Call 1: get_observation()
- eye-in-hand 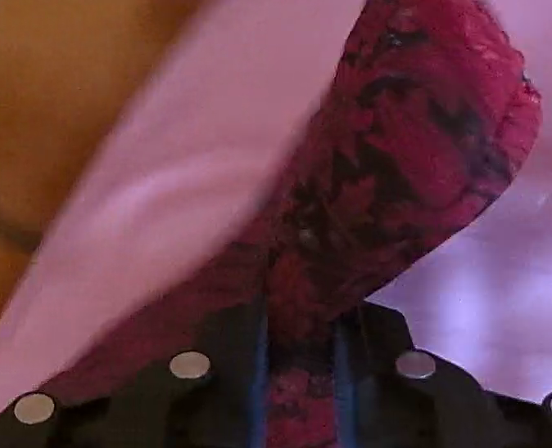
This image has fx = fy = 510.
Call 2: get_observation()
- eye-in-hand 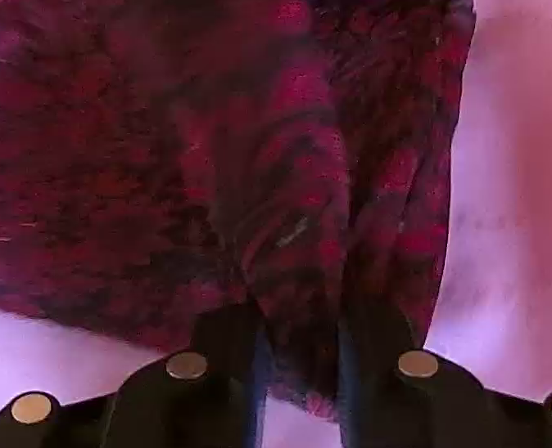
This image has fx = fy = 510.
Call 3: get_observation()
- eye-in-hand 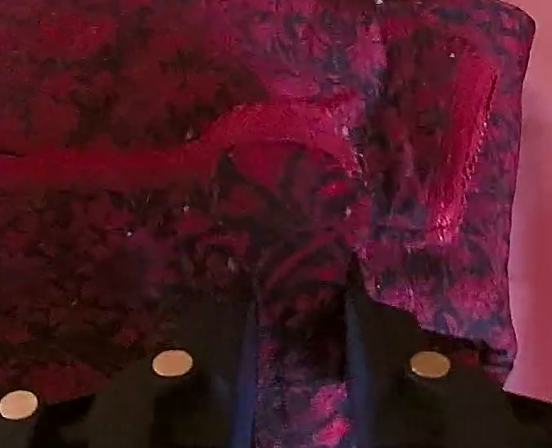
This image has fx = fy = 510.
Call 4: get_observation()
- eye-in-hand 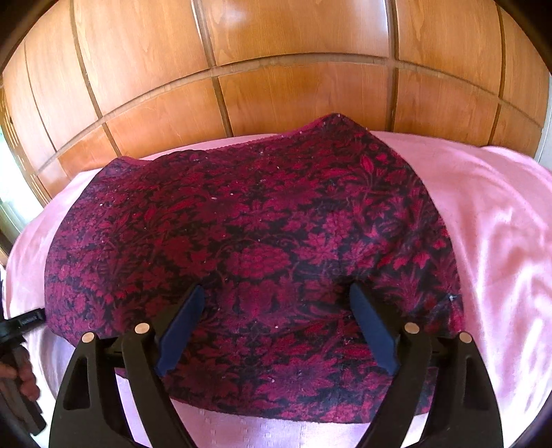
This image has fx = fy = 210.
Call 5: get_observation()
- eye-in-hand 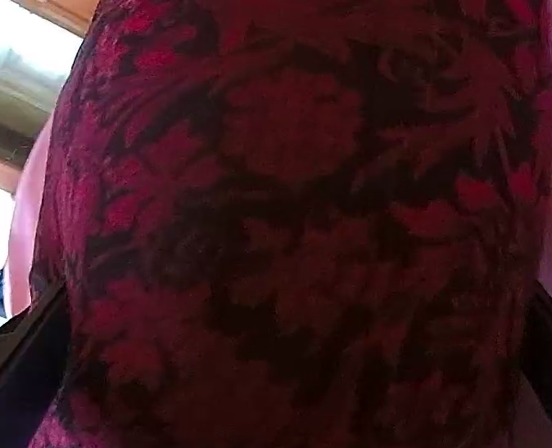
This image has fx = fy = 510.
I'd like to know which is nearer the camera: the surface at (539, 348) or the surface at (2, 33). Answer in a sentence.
Out of the surface at (539, 348) and the surface at (2, 33), closest to the camera is the surface at (539, 348).
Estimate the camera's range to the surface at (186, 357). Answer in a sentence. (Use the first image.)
The surface at (186, 357) sits 8.6 cm from the camera.
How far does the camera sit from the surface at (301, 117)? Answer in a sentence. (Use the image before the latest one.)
The surface at (301, 117) appears at a camera distance of 44.3 cm.
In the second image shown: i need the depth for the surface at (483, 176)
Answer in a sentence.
The camera depth at the surface at (483, 176) is 18.7 cm.
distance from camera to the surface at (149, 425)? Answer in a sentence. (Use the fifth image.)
The distance from the camera to the surface at (149, 425) comes out to 8.4 cm.
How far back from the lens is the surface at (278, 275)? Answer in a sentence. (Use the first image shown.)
Seen from the camera, the surface at (278, 275) lies at a depth of 10.1 cm.
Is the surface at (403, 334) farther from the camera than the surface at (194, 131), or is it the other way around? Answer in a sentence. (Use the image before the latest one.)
In terms of distance to the camera, between the surface at (403, 334) and the surface at (194, 131) the larger belongs to the surface at (194, 131).
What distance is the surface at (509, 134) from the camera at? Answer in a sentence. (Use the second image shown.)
The distance from the camera to the surface at (509, 134) comes out to 19.1 cm.
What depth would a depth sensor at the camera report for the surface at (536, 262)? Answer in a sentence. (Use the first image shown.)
Measured from the camera, the surface at (536, 262) is 14.7 cm away.
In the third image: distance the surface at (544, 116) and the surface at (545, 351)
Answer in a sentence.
The distance from the surface at (544, 116) to the surface at (545, 351) is 16.0 cm.
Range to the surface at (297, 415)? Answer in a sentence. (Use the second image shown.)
The camera sees the surface at (297, 415) at a depth of 17.1 cm.
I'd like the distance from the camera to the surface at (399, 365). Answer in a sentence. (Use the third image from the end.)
Looking through the camera, the surface at (399, 365) is about 8.4 cm away.
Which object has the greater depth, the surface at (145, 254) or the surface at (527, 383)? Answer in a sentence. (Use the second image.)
As for the surface at (145, 254) and the surface at (527, 383), the farther away is the surface at (145, 254).
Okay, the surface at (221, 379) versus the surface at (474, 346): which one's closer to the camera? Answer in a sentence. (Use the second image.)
Weighing the surface at (221, 379) against the surface at (474, 346) for camera distance, the nearer is the surface at (221, 379).
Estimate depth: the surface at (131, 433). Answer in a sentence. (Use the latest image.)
The surface at (131, 433) sits 8.5 cm from the camera.
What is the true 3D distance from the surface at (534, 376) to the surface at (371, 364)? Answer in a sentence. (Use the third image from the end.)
In the real scene, the surface at (534, 376) and the surface at (371, 364) are separated by 15.8 cm, point to point.
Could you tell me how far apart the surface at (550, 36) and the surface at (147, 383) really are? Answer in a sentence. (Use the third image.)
Between the surface at (550, 36) and the surface at (147, 383), the distance is 39.6 cm.
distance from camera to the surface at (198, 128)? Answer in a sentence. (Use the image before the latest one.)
The picture puts the surface at (198, 128) at a depth of 45.9 cm.
